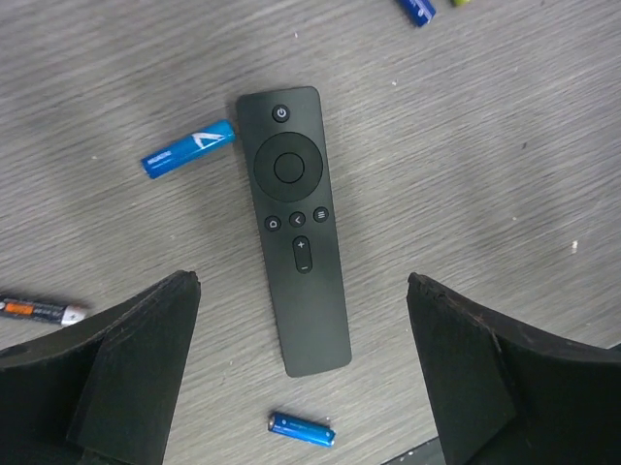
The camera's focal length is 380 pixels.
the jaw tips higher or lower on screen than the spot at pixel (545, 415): higher
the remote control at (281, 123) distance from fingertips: 7.2 cm
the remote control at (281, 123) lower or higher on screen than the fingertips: higher
